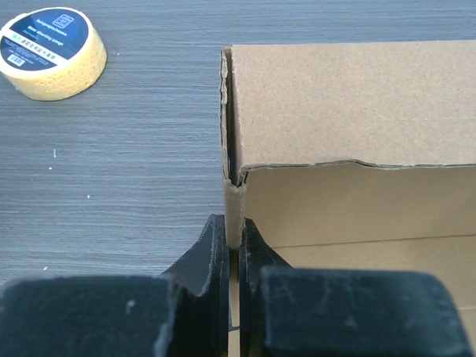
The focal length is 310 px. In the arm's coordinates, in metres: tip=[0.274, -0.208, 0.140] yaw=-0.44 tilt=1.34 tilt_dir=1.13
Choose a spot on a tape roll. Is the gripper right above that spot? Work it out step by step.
Tape roll: pixel (49, 52)
Going straight down, the gripper lands at: (233, 227)
Offset right in the picture ≈ -0.194 m
Offset up in the picture ≈ 0.220 m
Picture right, in the arm's axes = (cos(yaw), sin(yaw)) = (cos(-0.44), sin(-0.44)) = (0.905, -0.426)
Picture up, in the arm's axes = (-sin(yaw), cos(yaw)) = (0.426, 0.905)
Move = offset right · picture right + offset up · picture up = -0.194 · (0.905, -0.426) + 0.220 · (0.426, 0.905) = (-0.082, 0.282) m
New position = tip + move = (0.274, -0.208) + (-0.082, 0.282) = (0.192, 0.074) m
Length of the move = √((-0.082)² + 0.282²) = 0.294 m
Lined up (within 0.02 m)? 0.294 ≥ 0.02, so no
